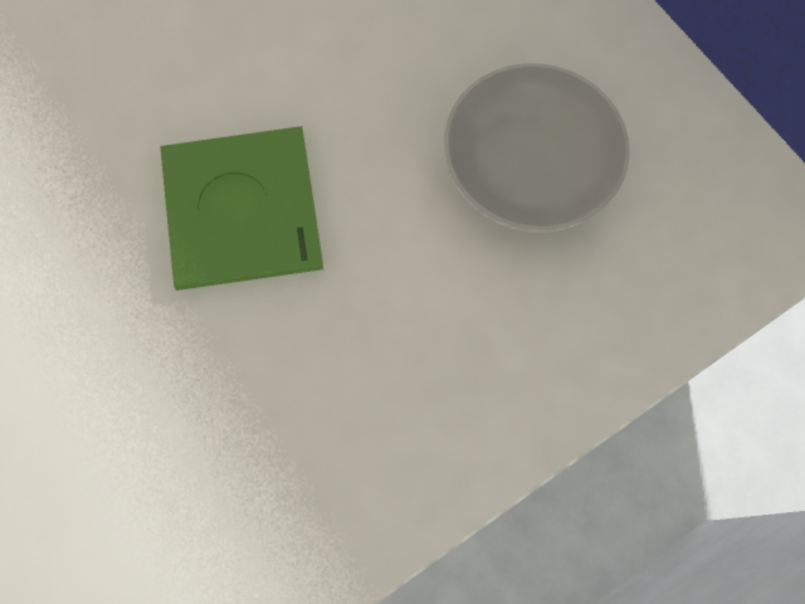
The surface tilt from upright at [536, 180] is 90°.
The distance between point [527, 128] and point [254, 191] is 9 inches.
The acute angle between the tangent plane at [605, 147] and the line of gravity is 39°.
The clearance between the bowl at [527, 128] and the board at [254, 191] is 4 inches.
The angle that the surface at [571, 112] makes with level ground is 42°.
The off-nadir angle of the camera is 17°.
